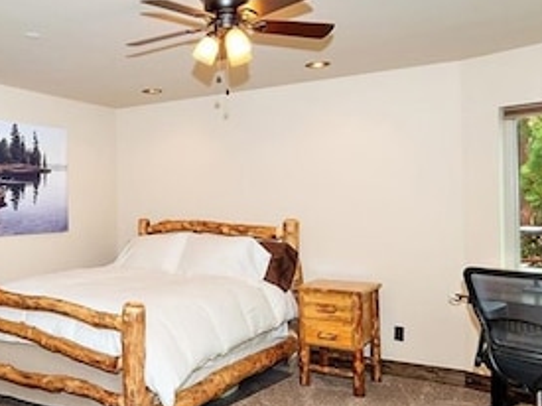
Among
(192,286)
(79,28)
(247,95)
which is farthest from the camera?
(247,95)

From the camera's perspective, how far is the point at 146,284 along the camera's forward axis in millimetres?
4249

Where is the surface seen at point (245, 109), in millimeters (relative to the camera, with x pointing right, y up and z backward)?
(-270, 859, -5420)

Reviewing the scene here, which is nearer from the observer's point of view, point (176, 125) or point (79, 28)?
point (79, 28)

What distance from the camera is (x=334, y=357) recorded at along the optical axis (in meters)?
5.10

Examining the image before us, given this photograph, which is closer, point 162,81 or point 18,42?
point 18,42

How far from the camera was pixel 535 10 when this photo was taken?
3563 millimetres

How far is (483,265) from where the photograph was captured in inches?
181

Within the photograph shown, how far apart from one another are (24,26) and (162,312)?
1.88 m

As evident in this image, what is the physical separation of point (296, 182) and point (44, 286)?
2358 mm

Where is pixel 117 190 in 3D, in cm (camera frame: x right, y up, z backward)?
(-167, 14, -606)

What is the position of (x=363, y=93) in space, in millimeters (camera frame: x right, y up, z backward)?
(697, 883, -4979)

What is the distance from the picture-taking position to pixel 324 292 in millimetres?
4502

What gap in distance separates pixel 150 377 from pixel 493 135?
2986 millimetres

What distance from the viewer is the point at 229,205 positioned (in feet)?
18.0

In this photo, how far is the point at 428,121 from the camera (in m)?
4.79

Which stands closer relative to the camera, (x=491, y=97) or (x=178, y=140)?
(x=491, y=97)

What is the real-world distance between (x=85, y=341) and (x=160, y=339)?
0.47 m

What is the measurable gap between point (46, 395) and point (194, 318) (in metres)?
1.10

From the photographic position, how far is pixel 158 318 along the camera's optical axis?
341 cm

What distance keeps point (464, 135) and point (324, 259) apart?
144 cm

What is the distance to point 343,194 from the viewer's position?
5.06m

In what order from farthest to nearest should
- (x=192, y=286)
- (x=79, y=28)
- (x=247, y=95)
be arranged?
1. (x=247, y=95)
2. (x=192, y=286)
3. (x=79, y=28)
